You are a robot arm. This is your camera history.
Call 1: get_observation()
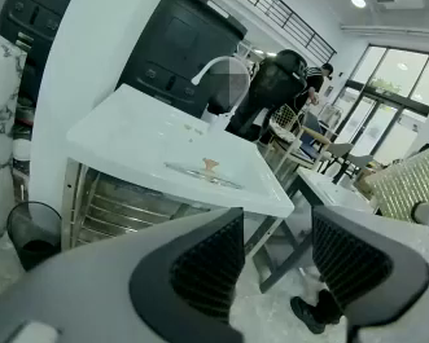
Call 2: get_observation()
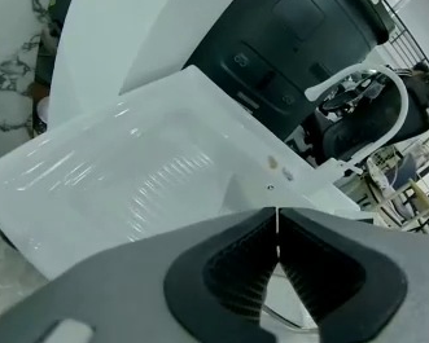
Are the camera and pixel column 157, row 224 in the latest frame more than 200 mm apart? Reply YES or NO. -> YES
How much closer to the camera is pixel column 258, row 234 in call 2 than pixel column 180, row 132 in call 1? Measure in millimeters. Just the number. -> 757
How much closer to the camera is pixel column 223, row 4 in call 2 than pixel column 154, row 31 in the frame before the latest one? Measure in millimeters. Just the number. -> 485
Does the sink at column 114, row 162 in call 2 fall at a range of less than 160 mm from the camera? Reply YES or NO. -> NO
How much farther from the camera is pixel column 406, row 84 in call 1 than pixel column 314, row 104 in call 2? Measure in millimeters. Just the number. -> 3074
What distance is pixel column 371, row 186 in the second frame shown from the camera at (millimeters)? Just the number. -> 1222
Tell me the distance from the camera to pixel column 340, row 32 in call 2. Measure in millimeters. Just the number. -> 453
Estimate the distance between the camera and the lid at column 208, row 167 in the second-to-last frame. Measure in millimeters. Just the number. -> 805
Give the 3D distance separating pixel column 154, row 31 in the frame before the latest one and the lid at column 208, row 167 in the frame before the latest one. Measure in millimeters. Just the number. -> 722
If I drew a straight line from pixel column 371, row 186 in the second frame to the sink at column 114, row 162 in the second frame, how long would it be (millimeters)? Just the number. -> 1615
